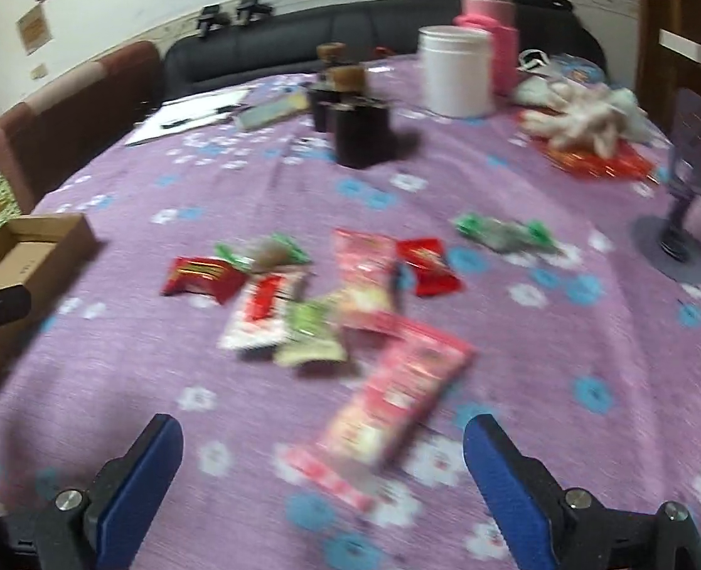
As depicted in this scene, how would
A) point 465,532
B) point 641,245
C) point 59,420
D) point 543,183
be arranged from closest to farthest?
point 465,532 < point 59,420 < point 641,245 < point 543,183

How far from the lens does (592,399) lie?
15.9 centimetres

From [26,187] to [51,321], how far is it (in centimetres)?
125.2

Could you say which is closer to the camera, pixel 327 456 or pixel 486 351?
pixel 327 456

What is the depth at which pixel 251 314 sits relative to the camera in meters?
0.21

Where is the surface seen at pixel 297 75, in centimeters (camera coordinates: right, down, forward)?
(-8.6, -36.7, 59.9)

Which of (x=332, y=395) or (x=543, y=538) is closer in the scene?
(x=543, y=538)

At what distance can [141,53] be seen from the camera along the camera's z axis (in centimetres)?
142.5

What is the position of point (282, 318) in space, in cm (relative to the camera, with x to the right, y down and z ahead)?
(-3.6, 1.8, 20.0)

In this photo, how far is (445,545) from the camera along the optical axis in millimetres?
124

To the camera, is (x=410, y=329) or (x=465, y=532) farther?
(x=410, y=329)

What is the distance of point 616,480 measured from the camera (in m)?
0.13

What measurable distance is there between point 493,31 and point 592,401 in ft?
1.48

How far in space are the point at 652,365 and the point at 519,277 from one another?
0.10 m

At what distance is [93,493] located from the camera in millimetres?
63

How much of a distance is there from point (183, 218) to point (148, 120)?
1.428 ft

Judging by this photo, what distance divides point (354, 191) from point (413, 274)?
118mm

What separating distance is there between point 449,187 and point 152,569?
0.32 metres

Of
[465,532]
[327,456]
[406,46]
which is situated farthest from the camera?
[406,46]

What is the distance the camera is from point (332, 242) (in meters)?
0.27

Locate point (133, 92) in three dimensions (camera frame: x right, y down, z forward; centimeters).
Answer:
(-97.5, -91.3, 141.7)

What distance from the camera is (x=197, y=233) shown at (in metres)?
0.30

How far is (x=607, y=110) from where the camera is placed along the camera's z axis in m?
0.30
